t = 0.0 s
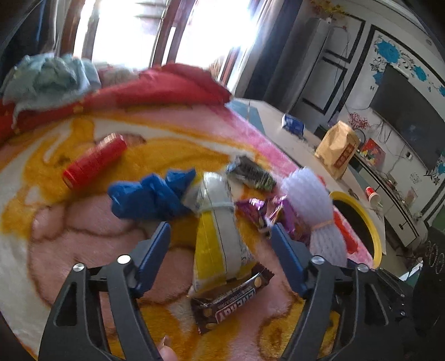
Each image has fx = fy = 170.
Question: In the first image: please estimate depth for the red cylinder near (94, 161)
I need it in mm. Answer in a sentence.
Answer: The red cylinder near (94, 161) appears at a camera distance of 152 mm.

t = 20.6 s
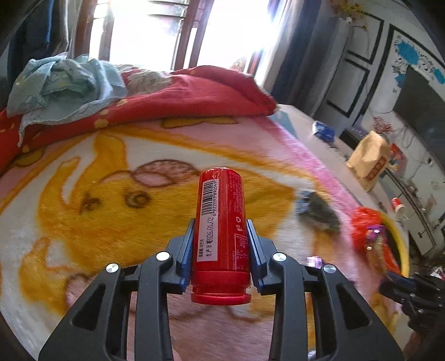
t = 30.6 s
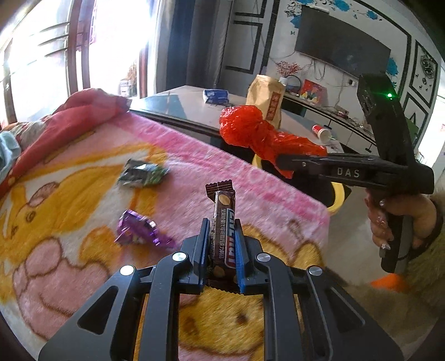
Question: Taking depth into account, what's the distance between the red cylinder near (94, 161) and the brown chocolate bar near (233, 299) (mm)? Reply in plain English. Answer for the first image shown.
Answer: Straight-line distance, the red cylinder near (94, 161) to the brown chocolate bar near (233, 299): 196 mm.

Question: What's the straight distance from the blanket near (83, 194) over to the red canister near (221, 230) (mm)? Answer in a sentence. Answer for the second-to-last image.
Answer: Going straight from the blanket near (83, 194) to the red canister near (221, 230) covers 160 mm.

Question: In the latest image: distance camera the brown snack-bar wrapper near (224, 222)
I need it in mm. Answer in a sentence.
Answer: The brown snack-bar wrapper near (224, 222) sits 106 mm from the camera.

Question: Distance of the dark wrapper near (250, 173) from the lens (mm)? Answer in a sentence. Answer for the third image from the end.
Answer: The depth of the dark wrapper near (250, 173) is 244 mm.

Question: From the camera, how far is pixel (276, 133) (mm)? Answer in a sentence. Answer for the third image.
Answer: Measured from the camera, pixel (276, 133) is 196 mm away.

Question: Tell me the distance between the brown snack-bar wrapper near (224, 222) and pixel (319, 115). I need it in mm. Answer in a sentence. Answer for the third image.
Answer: The brown snack-bar wrapper near (224, 222) and pixel (319, 115) are 2012 mm apart.

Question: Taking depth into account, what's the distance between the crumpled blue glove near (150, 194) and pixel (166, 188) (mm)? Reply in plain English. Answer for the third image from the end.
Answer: Straight-line distance, the crumpled blue glove near (150, 194) to pixel (166, 188): 17 mm.

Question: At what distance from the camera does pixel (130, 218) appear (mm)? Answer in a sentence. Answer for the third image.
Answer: From the lens, pixel (130, 218) is about 177 mm away.

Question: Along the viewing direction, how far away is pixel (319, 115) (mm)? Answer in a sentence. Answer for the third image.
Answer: The distance between the camera and pixel (319, 115) comes out to 1591 mm.

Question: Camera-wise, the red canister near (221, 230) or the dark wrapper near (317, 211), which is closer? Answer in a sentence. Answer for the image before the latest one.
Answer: Depth-wise, of the red canister near (221, 230) and the dark wrapper near (317, 211), the nearer is the red canister.

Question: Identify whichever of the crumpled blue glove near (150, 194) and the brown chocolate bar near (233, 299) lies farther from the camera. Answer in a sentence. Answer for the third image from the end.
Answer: Of the crumpled blue glove near (150, 194) and the brown chocolate bar near (233, 299), the more remote from the camera is the crumpled blue glove.

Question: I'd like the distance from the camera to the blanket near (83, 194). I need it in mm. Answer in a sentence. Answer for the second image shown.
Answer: The blanket near (83, 194) appears at a camera distance of 143 mm.

